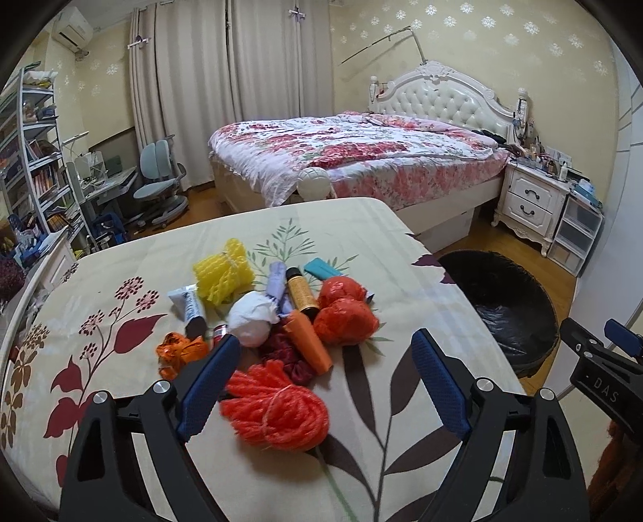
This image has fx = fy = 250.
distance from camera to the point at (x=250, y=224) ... 16 in
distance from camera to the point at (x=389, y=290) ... 10 in
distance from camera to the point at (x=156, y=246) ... 15 in
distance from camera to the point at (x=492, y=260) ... 16 in
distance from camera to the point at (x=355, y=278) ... 11 in
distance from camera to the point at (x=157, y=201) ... 84 in
